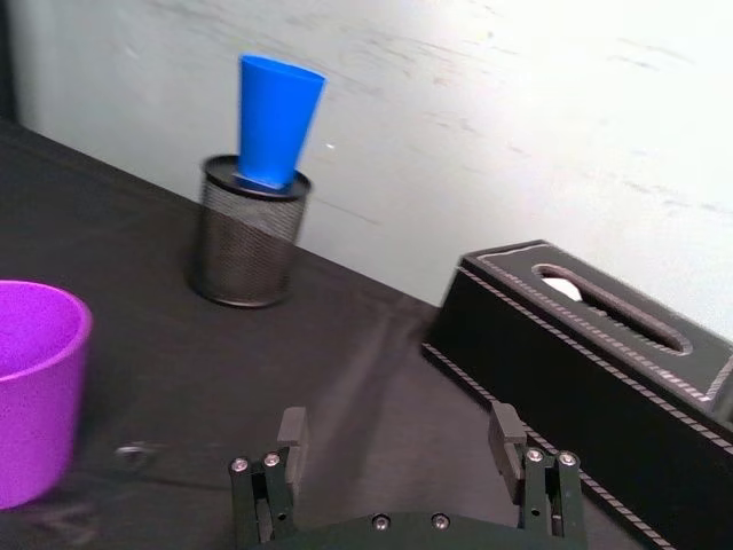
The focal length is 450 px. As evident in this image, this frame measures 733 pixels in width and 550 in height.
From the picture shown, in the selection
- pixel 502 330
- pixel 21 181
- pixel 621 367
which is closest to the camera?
pixel 621 367

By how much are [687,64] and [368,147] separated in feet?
1.33

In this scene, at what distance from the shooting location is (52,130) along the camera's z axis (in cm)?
92.3

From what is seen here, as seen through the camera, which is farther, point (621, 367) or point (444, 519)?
point (621, 367)

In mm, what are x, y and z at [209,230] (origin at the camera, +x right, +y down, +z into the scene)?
(-117, -34, 337)

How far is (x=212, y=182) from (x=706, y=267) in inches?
23.72

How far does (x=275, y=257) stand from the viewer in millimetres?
351

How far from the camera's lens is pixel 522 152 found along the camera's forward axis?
0.60m

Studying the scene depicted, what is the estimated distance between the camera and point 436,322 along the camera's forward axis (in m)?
0.35

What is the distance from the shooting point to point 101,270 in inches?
13.76

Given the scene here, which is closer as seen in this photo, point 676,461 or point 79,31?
point 676,461

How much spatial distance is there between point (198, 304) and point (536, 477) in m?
0.28

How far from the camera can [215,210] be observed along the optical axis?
32.7 centimetres

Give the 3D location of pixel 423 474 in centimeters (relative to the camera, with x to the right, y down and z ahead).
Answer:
(3.4, 11.7, 26.5)

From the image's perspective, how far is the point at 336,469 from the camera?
0.25 metres

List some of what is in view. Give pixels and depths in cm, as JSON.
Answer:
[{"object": "black box", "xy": [584, 344], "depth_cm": 27.0}, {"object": "purple cup", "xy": [34, 384], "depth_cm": 15.3}]

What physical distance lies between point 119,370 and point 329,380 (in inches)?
5.17

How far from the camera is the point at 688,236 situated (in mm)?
567
